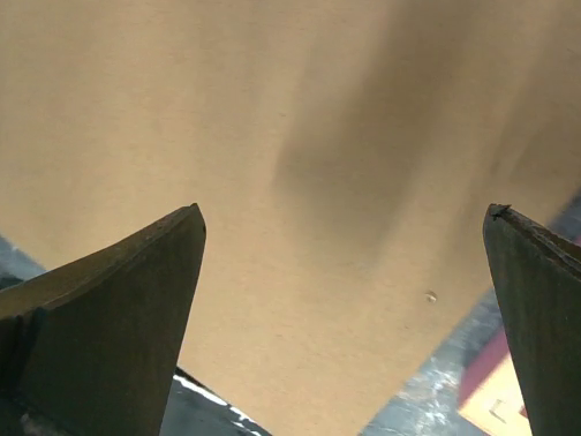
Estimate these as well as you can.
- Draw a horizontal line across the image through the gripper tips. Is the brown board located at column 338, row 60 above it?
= yes
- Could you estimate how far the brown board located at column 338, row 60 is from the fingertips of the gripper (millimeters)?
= 54
